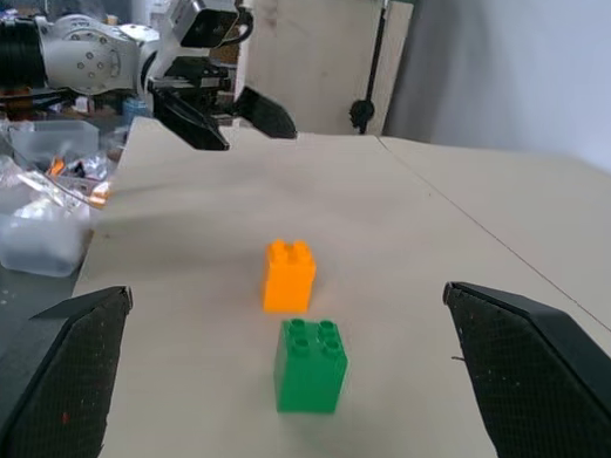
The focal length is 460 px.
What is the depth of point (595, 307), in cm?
37.2
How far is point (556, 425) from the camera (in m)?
0.067
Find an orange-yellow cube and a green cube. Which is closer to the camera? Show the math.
Orange-yellow cube: pixel (291, 265), depth ≈ 30.2 cm
Green cube: pixel (312, 361), depth ≈ 22.6 cm
Comparison: 22.6 < 30.2
Closer to the camera: green cube
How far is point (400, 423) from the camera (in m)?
0.244
